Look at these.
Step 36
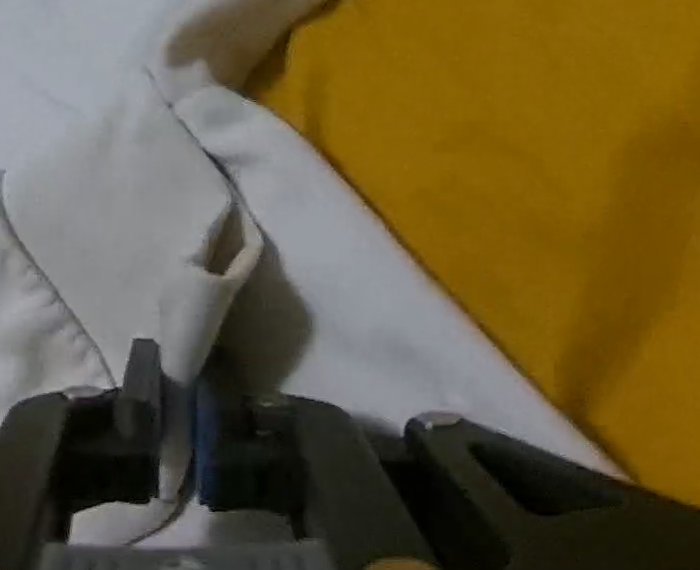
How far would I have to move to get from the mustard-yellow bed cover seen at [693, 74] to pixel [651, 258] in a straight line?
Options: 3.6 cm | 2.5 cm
3.6 cm
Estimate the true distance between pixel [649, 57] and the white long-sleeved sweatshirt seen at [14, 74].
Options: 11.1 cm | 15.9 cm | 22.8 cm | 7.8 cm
22.8 cm
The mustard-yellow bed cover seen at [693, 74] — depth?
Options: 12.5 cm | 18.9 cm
12.5 cm
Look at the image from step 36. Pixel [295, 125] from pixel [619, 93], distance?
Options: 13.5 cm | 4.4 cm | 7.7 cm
7.7 cm
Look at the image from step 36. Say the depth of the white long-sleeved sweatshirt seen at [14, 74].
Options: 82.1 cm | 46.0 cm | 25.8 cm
25.8 cm
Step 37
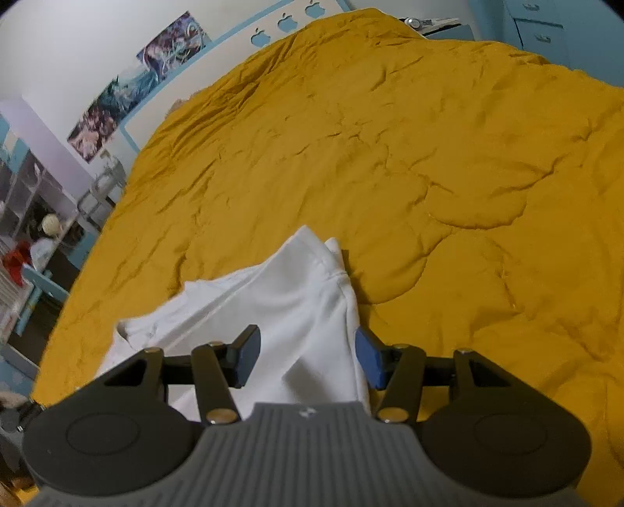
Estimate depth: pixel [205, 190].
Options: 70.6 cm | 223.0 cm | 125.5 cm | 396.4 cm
70.6 cm
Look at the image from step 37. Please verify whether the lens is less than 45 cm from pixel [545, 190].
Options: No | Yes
Yes
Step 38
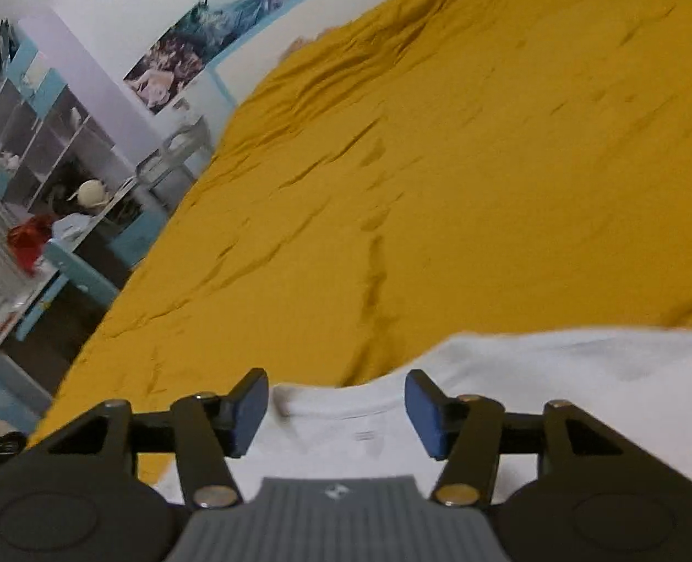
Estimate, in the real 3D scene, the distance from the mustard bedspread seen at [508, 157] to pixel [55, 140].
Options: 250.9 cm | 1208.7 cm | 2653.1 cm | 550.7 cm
250.9 cm
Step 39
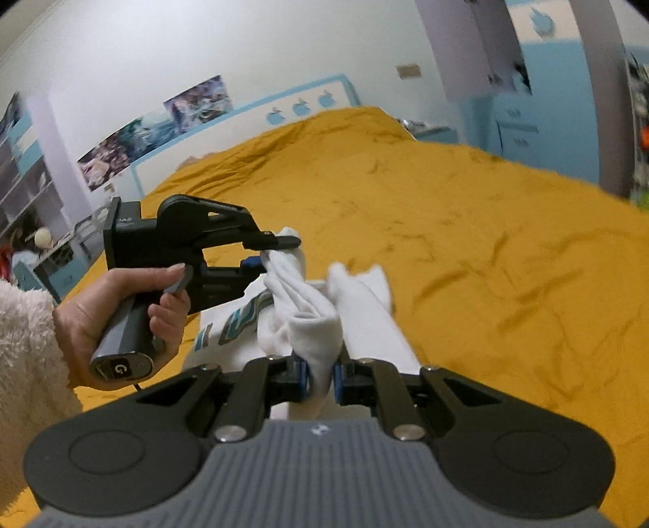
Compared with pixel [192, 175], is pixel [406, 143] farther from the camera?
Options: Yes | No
No
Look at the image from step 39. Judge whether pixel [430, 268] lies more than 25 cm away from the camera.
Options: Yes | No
Yes
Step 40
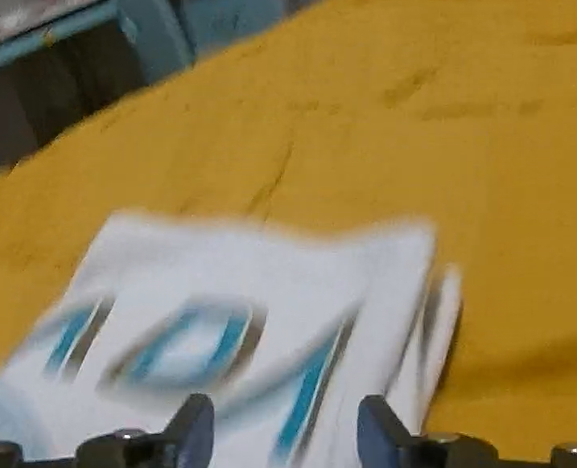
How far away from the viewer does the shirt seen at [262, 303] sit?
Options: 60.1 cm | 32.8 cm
32.8 cm
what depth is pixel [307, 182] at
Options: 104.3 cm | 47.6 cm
47.6 cm
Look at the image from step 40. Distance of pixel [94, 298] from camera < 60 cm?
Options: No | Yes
Yes
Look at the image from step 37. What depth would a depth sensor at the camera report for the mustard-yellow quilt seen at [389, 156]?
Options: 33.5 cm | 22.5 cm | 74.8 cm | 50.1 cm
33.5 cm
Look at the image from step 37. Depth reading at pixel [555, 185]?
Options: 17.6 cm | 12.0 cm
17.6 cm
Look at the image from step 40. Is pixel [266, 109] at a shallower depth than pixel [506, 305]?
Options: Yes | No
No
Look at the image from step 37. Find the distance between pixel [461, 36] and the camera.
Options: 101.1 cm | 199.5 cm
101.1 cm
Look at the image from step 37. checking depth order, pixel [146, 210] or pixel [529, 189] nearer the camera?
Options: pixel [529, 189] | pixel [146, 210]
pixel [529, 189]
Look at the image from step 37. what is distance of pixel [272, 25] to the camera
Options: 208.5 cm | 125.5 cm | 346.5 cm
125.5 cm
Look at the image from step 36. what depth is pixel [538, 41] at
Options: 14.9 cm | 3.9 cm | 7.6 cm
14.9 cm
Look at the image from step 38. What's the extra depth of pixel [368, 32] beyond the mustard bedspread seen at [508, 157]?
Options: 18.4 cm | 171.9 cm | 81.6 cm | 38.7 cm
81.6 cm
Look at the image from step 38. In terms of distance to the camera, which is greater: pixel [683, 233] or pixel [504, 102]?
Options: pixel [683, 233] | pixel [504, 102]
pixel [504, 102]
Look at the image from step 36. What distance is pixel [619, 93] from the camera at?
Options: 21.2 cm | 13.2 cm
13.2 cm
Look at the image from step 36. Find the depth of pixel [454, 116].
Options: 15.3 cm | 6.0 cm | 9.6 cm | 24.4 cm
15.3 cm
